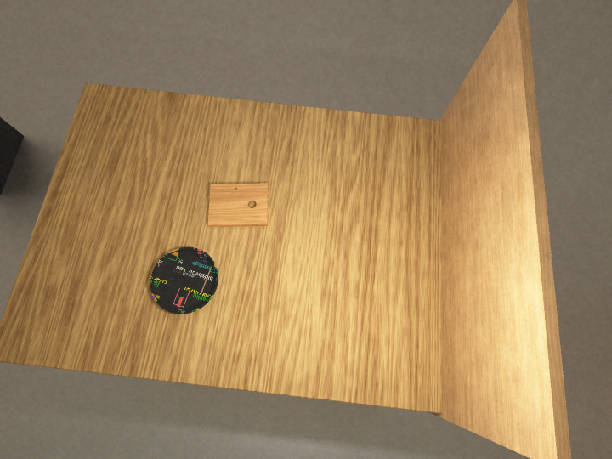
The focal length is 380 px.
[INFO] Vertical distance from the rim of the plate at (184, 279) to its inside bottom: 0.014 meters
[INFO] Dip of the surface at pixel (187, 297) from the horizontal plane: 0 degrees
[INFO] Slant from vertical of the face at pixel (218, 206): 90 degrees
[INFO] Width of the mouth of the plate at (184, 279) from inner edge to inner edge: 0.171 meters
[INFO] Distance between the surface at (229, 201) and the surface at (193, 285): 0.255 meters
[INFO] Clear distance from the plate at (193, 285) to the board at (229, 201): 0.072 meters
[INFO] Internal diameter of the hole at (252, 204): 0.024 meters
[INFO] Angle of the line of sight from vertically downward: 18 degrees
